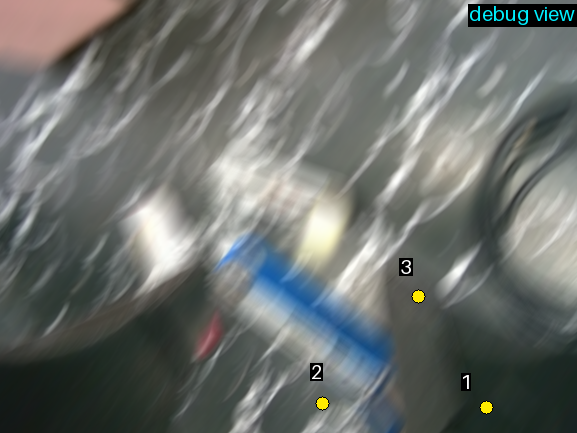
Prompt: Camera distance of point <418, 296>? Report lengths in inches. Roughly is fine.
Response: 4

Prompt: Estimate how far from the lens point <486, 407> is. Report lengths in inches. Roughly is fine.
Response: 2

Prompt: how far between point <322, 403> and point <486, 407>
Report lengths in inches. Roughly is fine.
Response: 10

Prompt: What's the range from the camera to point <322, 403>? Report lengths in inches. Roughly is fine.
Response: 11

